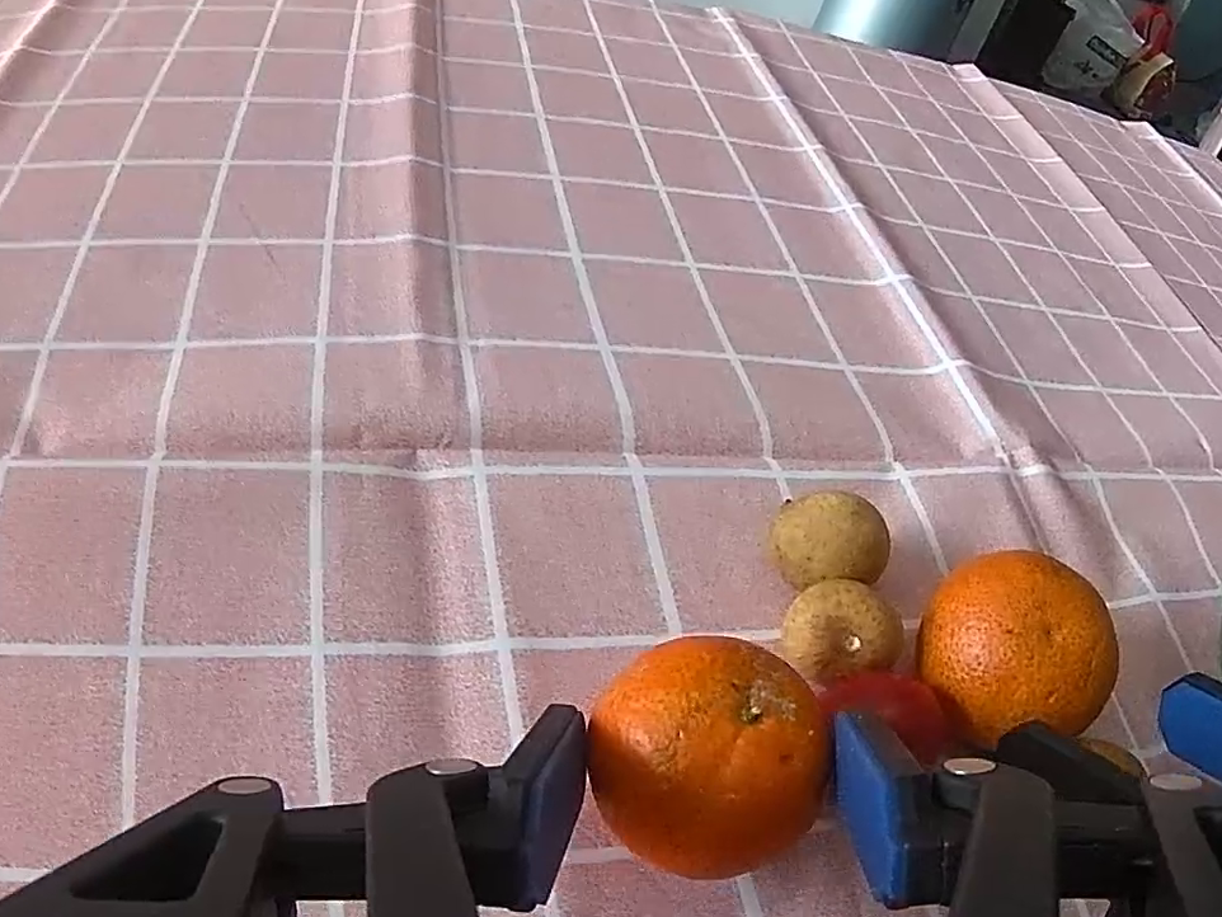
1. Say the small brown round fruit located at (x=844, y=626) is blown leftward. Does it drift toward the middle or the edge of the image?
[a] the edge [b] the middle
[b]
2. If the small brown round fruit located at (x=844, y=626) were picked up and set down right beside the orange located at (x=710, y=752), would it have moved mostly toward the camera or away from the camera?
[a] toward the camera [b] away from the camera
[a]
